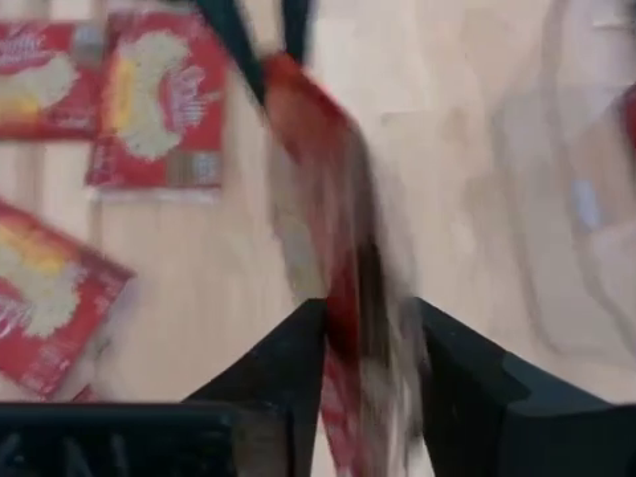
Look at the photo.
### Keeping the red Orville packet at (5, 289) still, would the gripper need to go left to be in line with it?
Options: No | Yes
Yes

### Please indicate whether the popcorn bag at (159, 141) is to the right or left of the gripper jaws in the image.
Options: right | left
left

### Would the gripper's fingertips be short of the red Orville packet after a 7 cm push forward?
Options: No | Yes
Yes

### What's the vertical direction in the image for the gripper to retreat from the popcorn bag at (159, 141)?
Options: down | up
down

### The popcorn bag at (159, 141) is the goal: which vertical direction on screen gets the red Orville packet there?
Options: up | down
up

